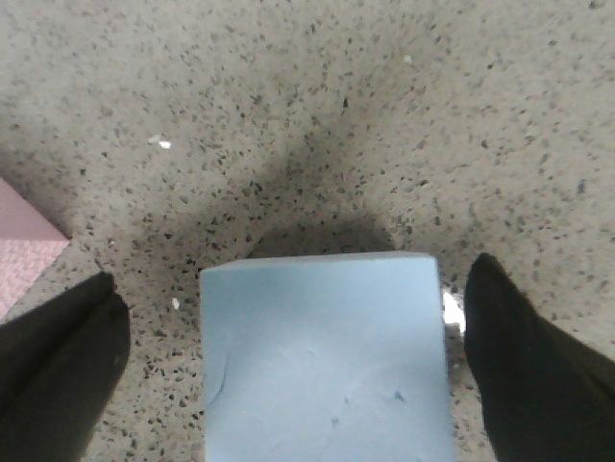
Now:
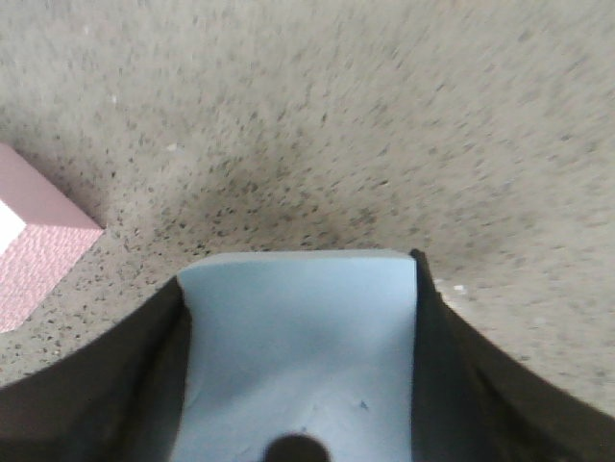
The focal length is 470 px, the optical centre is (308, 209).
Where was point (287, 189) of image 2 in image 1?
[300, 190]
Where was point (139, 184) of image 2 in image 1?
[115, 184]
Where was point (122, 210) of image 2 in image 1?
[93, 216]
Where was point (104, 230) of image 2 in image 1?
[70, 241]
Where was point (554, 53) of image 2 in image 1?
out of view
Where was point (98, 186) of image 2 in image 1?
[64, 186]
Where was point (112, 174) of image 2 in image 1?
[82, 171]
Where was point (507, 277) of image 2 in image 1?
[581, 303]
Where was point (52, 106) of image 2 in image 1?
[10, 89]
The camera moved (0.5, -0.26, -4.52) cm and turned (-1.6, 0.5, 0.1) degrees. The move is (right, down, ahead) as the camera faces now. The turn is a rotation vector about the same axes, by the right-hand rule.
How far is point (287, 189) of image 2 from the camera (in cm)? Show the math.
In image 1: (300, 190)
Lens distortion: small
With the camera's turn undone = (300, 190) rotated by (1.6, -0.5, -0.1) degrees = (296, 177)
Parallax in y = 177 - 189 = -12 px
Pixels from centre = 177 - 209 = -32 px
Depth = (focal length · move down - pixels from centre · move ahead) / parallax = (470 · (-0.26) - (-32) · (-4.52)) / (-12) = (-122.2 - 144.64) / (-12) = -266.84 / (-12) = 22.2 cm
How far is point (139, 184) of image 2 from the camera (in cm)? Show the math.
In image 1: (115, 184)
Lens distortion: small
With the camera's turn undone = (115, 184) rotated by (1.6, -0.5, -0.1) degrees = (110, 171)
Parallax in x = 110 - 139 = -29 px
Pixels from centre = 110 - 308 = -198 px
Depth = (focal length · move right - pixels from centre · move ahead) / parallax = (470 · 0.5 - (-198) · (-4.52)) / (-29) = (235 - 894.96) / (-29) = -659.96 / (-29) = 22.8 cm
